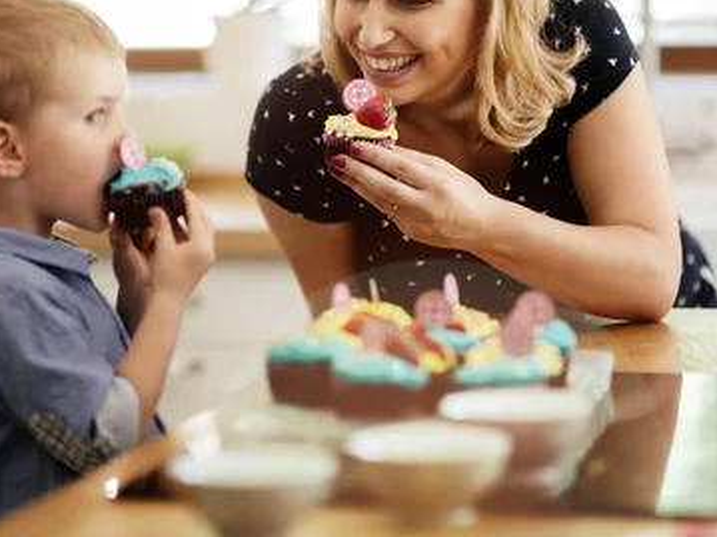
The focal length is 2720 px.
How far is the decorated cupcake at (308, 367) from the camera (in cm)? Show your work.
Endpoints: (267, 349), (350, 349)
Actual size ≈ 5.4 cm
Size in pixels = 350 - 267 = 83 px
Depth = focal length × actual size / size in pixels = 2720 × 5.4 / 83 = 177.0 cm
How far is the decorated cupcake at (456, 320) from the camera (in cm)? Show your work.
Endpoints: (427, 291), (478, 343)
Actual size ≈ 5.1 cm
Size in pixels = √((478 - 427)² + (343 - 291)²) = 73 px
Depth = focal length × actual size / size in pixels = 2720 × 5.1 / 73 = 190.0 cm
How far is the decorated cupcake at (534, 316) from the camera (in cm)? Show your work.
Endpoints: (519, 294), (566, 381)
Actual size ≈ 7.0 cm
Size in pixels = √((566 - 519)² + (381 - 294)²) = 99 px
Depth = focal length × actual size / size in pixels = 2720 × 7.0 / 99 = 192.3 cm
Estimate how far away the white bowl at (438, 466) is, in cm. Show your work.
Endpoints: (343, 449), (512, 449)
Actual size ≈ 9.8 cm
Size in pixels = 512 - 343 = 169 px
Depth = focal length × actual size / size in pixels = 2720 × 9.8 / 169 = 157.7 cm
